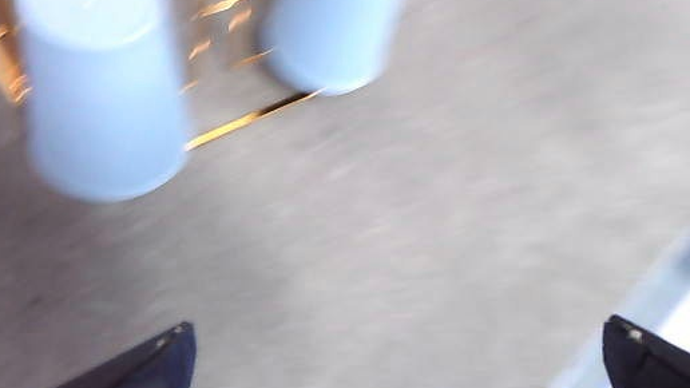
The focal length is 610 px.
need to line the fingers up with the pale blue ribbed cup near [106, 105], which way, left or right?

Easy: left.

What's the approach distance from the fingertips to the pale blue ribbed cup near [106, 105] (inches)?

About 7.0 in.

